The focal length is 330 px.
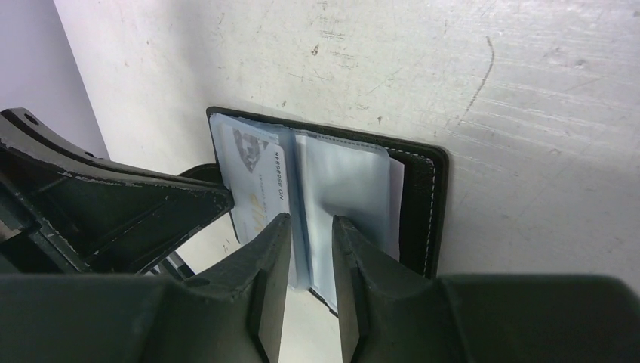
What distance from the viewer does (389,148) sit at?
118 millimetres

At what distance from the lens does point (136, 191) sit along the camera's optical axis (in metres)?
0.17

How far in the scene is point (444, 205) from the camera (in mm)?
111

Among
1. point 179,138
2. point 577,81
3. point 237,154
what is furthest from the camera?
point 179,138

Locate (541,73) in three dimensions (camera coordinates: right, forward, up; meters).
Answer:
(0.054, 0.079, 0.026)

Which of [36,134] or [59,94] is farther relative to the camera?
[59,94]

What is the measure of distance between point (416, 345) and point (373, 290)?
2.3cm

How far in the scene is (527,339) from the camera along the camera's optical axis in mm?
30

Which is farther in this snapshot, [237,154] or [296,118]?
[237,154]

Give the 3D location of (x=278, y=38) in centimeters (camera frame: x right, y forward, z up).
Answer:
(-1.7, 14.1, 6.1)

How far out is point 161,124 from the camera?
0.953 ft

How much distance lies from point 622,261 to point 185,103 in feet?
0.80

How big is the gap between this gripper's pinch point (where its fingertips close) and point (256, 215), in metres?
0.05

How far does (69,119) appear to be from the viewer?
51.7 cm

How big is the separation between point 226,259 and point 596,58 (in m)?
0.10

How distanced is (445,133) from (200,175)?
173mm

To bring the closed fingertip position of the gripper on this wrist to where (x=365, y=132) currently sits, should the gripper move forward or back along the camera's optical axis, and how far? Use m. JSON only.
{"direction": "back", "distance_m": 0.024}

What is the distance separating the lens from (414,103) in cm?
10.6

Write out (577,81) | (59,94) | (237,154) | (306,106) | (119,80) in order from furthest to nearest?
(59,94) → (119,80) → (237,154) → (306,106) → (577,81)

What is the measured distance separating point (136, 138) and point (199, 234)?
13.7 cm

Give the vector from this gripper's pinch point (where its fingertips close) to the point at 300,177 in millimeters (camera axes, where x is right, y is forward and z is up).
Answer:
(-5, 9, 20)

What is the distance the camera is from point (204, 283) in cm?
7.1

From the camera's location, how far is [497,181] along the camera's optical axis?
9.6 centimetres

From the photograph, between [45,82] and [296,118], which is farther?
[45,82]

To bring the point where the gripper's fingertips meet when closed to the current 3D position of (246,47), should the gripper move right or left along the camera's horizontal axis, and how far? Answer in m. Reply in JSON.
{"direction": "left", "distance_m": 0.032}

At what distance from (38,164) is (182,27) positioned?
0.364 feet

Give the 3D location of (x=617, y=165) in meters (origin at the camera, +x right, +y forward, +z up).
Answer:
(0.069, 0.075, 0.003)
